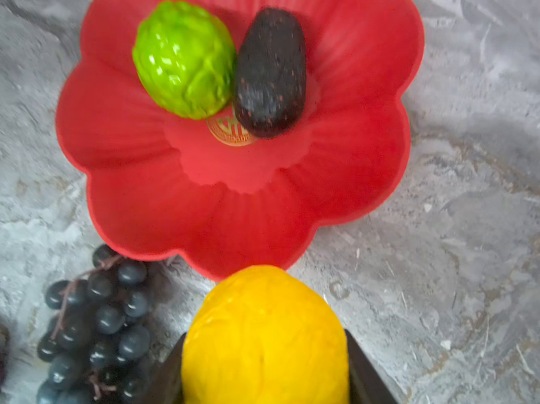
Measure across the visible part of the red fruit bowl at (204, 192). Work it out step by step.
Actual size ≈ 23.6 cm
Edges: (57, 116), (406, 116)
Apparent size = 406 - 57 = 349 px
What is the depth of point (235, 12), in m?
0.233
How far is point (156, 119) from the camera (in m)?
0.235
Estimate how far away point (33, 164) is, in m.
0.263
